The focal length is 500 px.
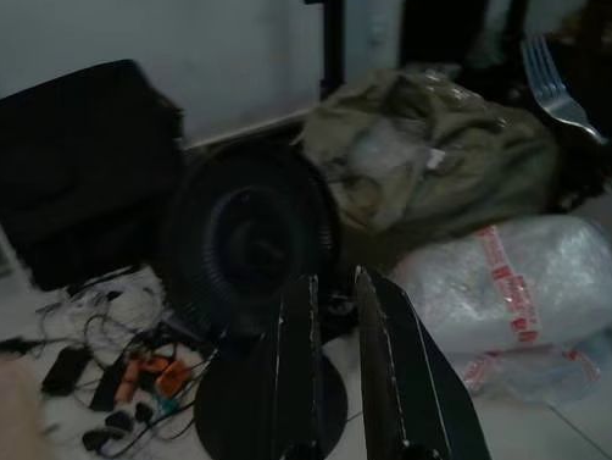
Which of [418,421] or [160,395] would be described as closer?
[418,421]

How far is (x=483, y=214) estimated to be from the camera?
3.519ft

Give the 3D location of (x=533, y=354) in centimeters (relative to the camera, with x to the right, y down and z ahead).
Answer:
(45.7, 25.0, 101.5)

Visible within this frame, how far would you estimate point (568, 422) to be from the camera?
1025 millimetres

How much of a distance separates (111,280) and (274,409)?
1378mm

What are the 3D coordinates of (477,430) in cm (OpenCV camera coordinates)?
(2.5, 2.9, 7.2)

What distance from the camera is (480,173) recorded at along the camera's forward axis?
1000 mm

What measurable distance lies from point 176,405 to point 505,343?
0.678 metres

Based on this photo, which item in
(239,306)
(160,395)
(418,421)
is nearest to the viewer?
(418,421)

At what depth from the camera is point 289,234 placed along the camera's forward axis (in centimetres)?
83.5

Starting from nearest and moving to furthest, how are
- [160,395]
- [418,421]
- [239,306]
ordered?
[418,421], [239,306], [160,395]

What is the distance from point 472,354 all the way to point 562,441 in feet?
0.787

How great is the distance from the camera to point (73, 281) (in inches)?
51.44

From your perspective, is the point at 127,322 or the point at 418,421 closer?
the point at 418,421

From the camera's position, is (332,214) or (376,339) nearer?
(376,339)

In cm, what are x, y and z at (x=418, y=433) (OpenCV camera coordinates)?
(1.5, 2.7, 6.8)

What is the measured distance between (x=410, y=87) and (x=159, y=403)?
0.910m

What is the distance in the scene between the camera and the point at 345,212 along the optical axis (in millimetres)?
975

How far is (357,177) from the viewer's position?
3.503 ft

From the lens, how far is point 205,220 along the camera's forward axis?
0.747m

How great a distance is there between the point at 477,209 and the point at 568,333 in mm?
295

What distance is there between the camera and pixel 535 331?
0.959 meters

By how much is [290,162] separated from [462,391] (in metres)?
0.775
